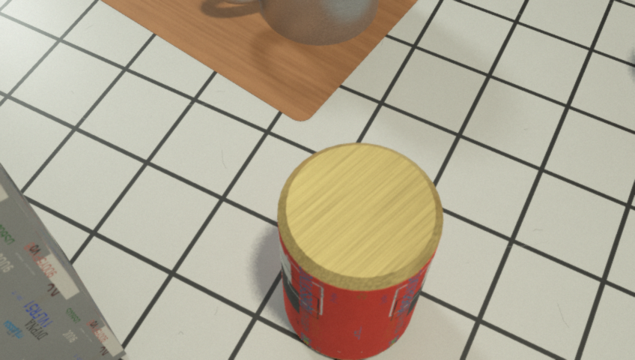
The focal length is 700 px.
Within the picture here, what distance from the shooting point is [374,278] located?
0.294 m

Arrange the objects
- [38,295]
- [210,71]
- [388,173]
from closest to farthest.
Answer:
[38,295] < [388,173] < [210,71]

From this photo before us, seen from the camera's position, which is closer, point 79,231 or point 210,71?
point 79,231

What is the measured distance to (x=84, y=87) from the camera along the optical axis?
18.89 inches

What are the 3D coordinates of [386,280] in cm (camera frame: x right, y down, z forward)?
(2.9, 4.2, 29.5)

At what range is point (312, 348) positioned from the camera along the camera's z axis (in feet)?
1.264

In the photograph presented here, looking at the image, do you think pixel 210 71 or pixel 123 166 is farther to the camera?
pixel 210 71

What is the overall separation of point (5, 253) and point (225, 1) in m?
0.281

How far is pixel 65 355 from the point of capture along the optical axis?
1.123 ft

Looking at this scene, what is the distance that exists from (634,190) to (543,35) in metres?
0.133

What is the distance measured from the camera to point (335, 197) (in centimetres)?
31.3

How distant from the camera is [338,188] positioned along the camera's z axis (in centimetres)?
31.5

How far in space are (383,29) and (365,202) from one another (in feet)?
0.760

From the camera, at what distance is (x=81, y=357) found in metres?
0.355

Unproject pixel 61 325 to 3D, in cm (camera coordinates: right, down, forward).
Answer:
(-11.6, 6.6, 31.9)

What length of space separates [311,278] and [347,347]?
0.078 metres

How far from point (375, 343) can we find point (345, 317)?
0.156 feet

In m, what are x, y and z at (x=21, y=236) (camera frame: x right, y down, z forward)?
(-0.107, 0.020, 0.254)

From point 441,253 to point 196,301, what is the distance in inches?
5.76

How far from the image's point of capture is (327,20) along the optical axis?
1.571ft

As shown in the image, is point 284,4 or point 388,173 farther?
point 284,4

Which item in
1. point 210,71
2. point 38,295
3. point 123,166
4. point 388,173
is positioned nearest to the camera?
point 38,295

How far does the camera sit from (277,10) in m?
0.485
